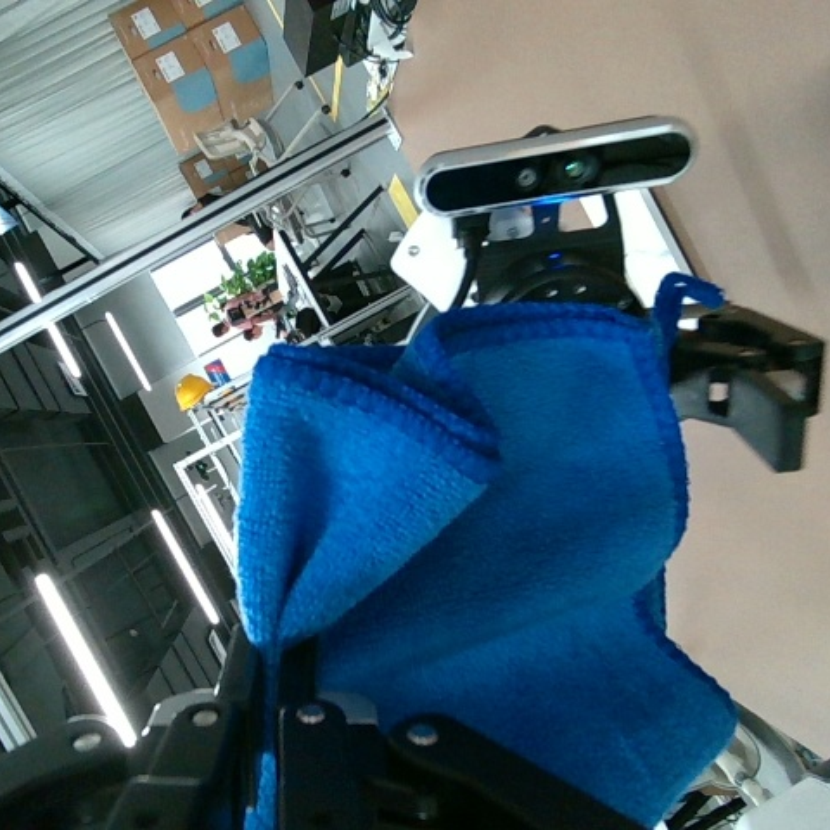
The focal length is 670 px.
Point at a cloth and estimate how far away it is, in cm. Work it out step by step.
Position in the image: (443, 543)
Edge pixels: (246, 626), (675, 545)
Apparent size = sqrt((675 - 246)^2 + (626 - 545)^2) = 437 px
Actual size: about 10.5 cm
Distance from the camera = focal length * actual size / apparent size = 670 * 10.5 / 437 = 16.1 cm
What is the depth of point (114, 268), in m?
1.32
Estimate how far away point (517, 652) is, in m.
0.16
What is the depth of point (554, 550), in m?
0.16
